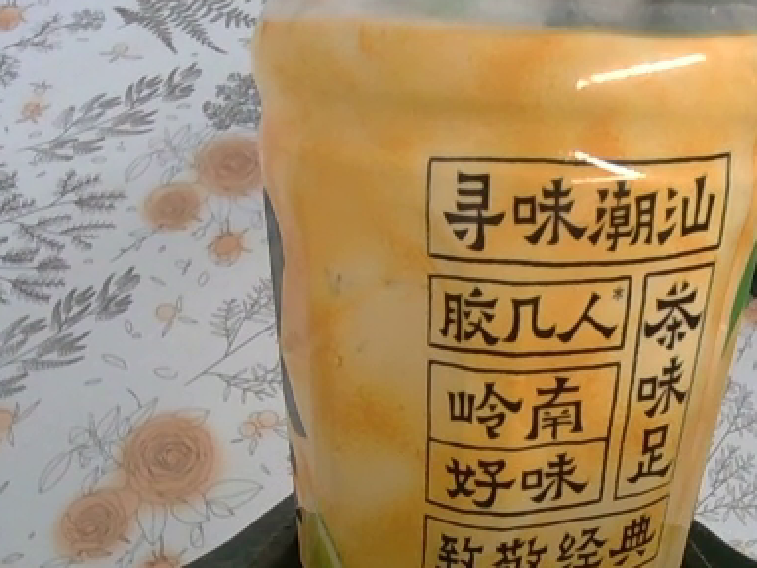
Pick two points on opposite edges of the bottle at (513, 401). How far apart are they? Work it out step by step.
Real size ≈ 5.3 cm
Edge pixels: (287, 401), (718, 401)
Size in pixels = 718 - 287 = 431 px
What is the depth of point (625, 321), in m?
0.08
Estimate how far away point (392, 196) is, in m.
0.08
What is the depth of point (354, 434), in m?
0.09
